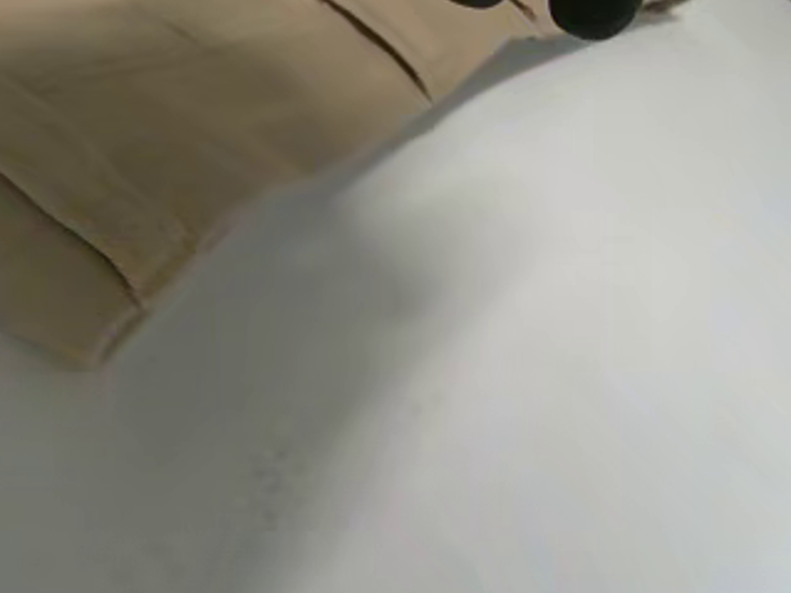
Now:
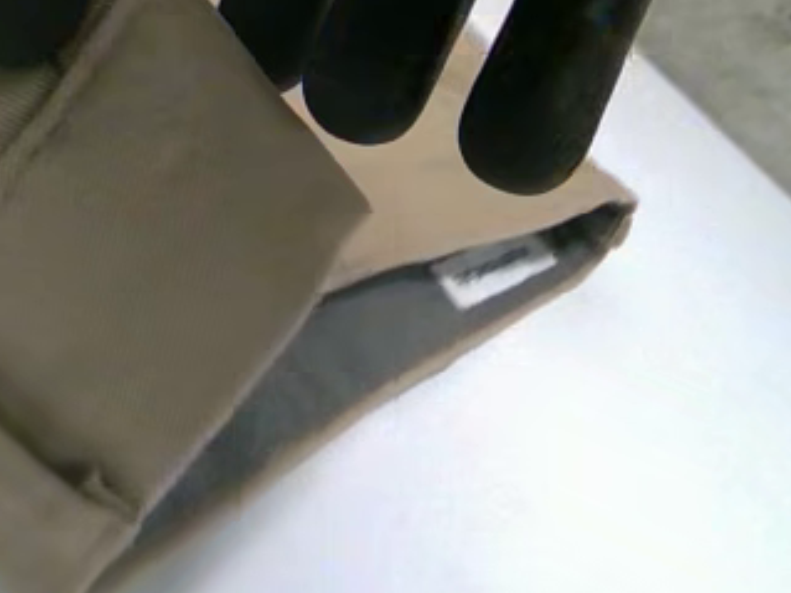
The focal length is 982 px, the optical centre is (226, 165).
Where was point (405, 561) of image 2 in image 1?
[519, 340]
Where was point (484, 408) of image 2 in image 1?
[589, 215]
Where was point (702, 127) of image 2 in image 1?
[788, 9]
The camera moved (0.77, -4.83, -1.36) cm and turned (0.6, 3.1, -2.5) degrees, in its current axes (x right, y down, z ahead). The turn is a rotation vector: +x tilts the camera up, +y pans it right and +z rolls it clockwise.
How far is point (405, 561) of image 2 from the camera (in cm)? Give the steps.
In image 1: (519, 340)
Lens distortion: small
Without the rotation = (519, 340) rotated by (-0.6, -3.1, 2.5) degrees = (455, 359)
Disparity in y = 359 - 561 = -202 px
Pixels from centre = 359 - 165 = 194 px
Depth = (focal length × move down - pixels from centre × move ahead) / disparity = (982 × (-4.83) - 194 × (-1.36)) / (-202) = (-4743.06 - (-263.84)) / (-202) = -4479.22 / (-202) = 22.2 cm
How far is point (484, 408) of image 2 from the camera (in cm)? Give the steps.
In image 1: (589, 215)
Lens distortion: small
Without the rotation = (589, 215) rotated by (-0.6, -3.1, 2.5) degrees = (527, 239)
Disparity in y = 239 - 408 = -169 px
Pixels from centre = 239 - 165 = 74 px
Depth = (focal length × move down - pixels from centre × move ahead) / disparity = (982 × (-4.83) - 74 × (-1.36)) / (-169) = (-4743.06 - (-100.64)) / (-169) = -4642.42 / (-169) = 27.5 cm
